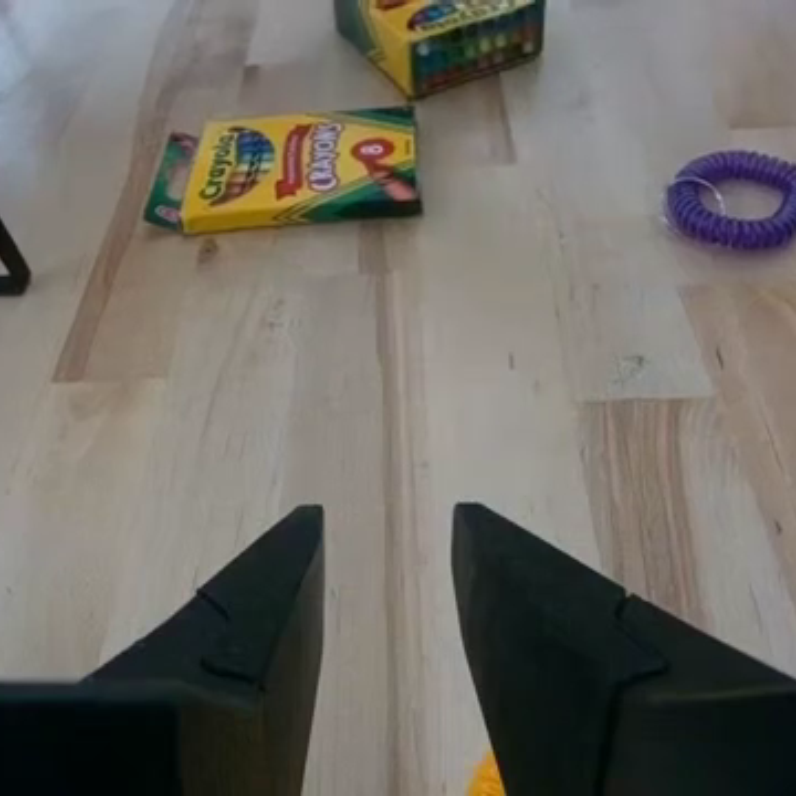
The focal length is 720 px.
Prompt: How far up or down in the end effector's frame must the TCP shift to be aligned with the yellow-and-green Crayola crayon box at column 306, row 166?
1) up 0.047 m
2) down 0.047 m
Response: 1

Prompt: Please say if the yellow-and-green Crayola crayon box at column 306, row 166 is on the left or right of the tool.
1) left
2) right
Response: 1

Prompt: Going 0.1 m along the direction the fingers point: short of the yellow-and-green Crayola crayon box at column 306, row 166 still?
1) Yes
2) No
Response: 1

